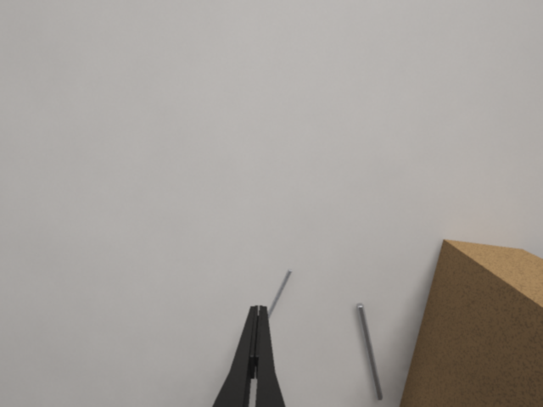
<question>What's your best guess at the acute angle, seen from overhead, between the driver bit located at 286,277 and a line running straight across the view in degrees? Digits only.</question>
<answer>68</answer>
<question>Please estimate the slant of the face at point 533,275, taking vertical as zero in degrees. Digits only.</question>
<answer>0</answer>
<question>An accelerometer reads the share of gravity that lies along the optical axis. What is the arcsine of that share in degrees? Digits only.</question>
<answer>75</answer>
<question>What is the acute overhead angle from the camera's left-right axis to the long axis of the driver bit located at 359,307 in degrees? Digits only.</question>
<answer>76</answer>
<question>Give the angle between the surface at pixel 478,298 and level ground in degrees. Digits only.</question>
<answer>90</answer>
